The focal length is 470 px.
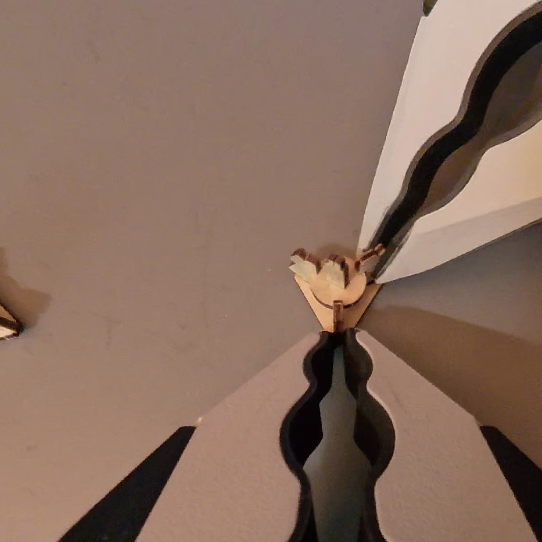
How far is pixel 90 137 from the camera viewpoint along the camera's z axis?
0.648 ft

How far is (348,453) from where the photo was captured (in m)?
0.136

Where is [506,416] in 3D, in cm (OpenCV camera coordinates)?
(7.7, 4.7, 13.5)

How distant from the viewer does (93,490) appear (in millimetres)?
140

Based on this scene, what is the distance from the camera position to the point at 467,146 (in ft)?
0.588

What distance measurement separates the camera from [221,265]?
17.0cm

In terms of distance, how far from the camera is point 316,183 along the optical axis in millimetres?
181

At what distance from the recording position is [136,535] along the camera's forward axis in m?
0.069

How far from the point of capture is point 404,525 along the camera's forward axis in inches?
2.54

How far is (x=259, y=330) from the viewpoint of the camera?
6.21 inches
